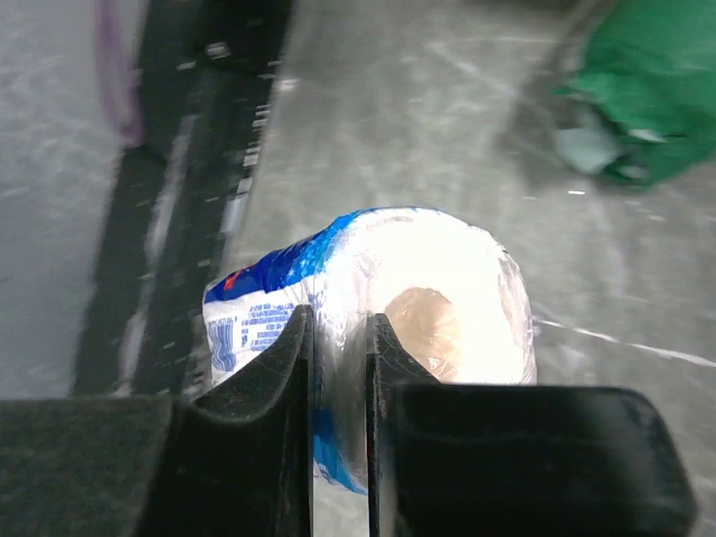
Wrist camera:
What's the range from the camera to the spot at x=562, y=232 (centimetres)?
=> 34.8
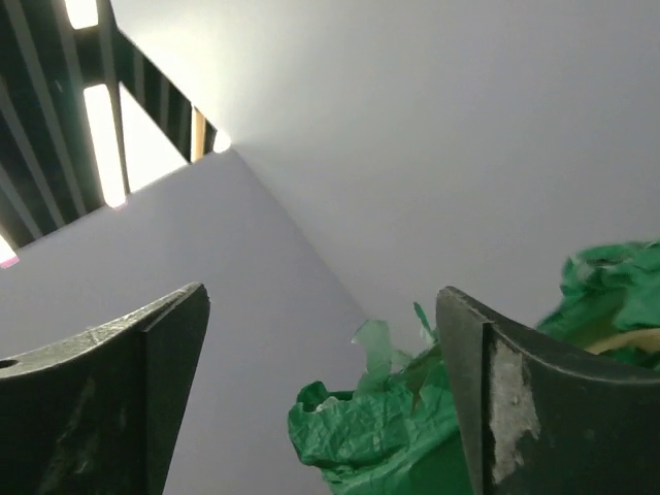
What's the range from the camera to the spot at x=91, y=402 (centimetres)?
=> 7.6
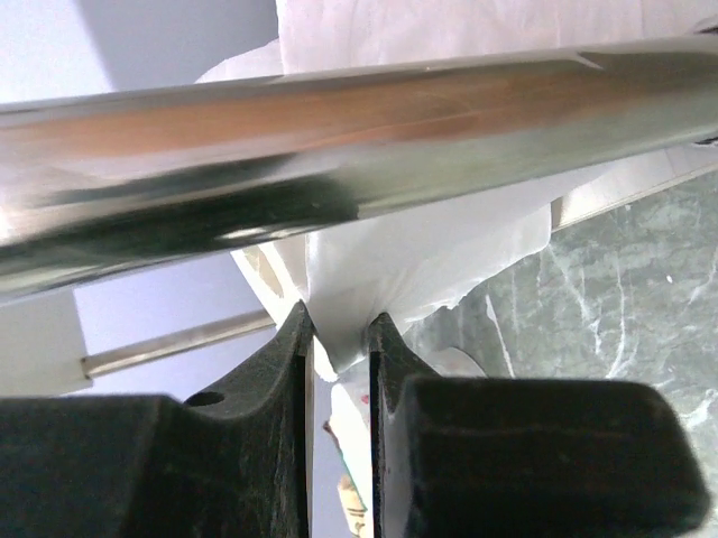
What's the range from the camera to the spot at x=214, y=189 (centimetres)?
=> 6.4
